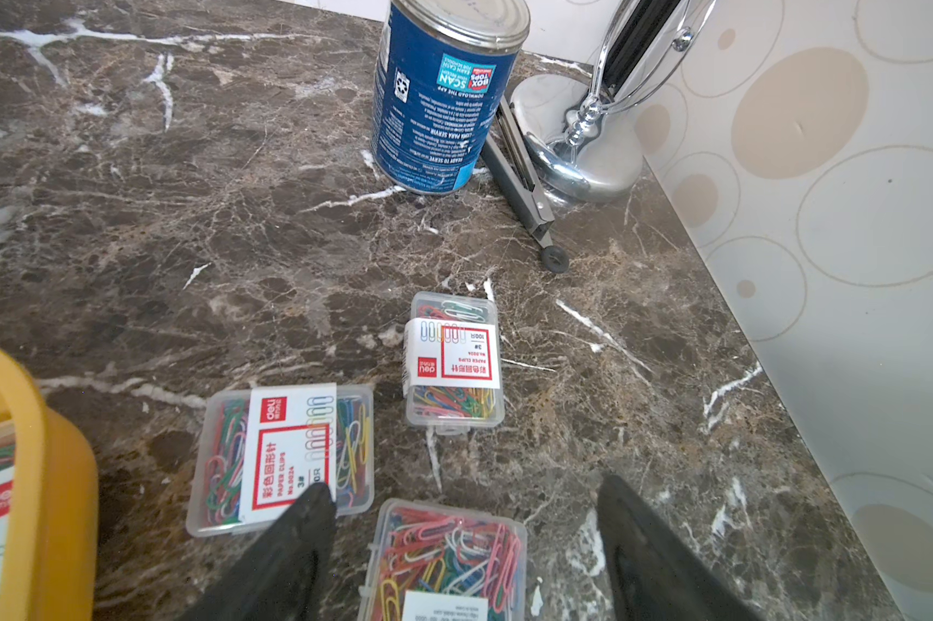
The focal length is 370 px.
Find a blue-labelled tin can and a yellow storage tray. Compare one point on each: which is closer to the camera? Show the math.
Blue-labelled tin can: pixel (454, 32), depth ≈ 18.9 cm
Yellow storage tray: pixel (62, 506), depth ≈ 11.3 cm
Compare the depths: 11.3 < 18.9
Closer to the camera: yellow storage tray
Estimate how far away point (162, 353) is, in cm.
17.8
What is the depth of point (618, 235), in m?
0.329
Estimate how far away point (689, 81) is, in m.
0.431
